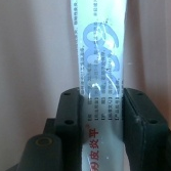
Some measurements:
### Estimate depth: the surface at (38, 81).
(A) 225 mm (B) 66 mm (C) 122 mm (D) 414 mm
(C)

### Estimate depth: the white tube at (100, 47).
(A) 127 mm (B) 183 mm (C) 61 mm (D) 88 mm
(D)

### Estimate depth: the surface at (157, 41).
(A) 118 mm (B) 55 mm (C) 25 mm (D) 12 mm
(A)

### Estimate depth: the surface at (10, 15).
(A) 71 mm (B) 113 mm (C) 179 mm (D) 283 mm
(B)

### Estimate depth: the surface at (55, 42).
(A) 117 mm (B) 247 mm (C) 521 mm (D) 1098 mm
(A)

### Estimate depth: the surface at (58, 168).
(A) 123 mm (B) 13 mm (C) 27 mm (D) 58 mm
(D)

